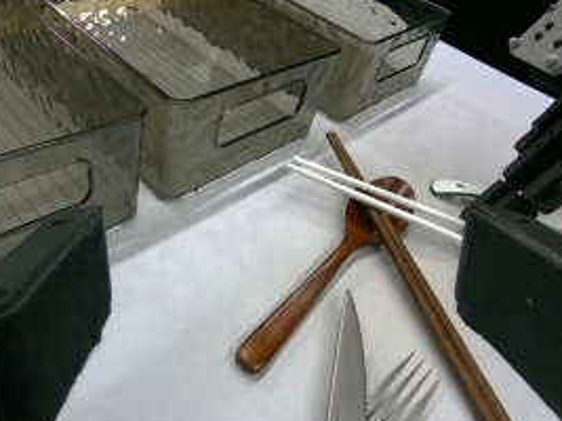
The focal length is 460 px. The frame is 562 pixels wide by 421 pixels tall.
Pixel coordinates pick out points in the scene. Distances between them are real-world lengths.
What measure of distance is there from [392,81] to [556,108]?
156 mm

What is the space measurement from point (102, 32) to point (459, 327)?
38.6 cm

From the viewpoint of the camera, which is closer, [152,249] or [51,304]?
[51,304]

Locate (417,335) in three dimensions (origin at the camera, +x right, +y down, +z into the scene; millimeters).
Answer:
(77, 70, 265)

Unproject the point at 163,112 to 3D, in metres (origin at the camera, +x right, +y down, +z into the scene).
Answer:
(-0.064, -0.053, 0.241)

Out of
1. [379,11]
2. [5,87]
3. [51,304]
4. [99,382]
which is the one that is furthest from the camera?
[379,11]

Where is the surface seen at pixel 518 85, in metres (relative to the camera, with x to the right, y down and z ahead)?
(0.278, -0.148, 0.552)

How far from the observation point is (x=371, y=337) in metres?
0.26

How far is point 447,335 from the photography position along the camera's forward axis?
25.6 centimetres

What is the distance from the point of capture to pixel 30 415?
0.07 meters

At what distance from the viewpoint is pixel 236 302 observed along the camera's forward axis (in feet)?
0.82

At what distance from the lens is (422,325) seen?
0.27 m

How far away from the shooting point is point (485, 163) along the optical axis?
1.355 ft

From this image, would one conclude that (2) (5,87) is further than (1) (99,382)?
Yes

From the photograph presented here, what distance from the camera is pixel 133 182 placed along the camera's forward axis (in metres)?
0.25

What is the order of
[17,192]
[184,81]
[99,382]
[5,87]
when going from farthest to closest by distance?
1. [184,81]
2. [5,87]
3. [17,192]
4. [99,382]

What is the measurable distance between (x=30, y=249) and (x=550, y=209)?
0.972 feet

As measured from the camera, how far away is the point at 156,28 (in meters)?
0.45

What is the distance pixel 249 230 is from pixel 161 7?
0.30 meters

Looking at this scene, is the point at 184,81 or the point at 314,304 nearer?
the point at 314,304

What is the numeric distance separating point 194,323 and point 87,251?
158mm

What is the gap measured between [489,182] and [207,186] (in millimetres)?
239

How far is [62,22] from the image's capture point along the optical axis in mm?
268
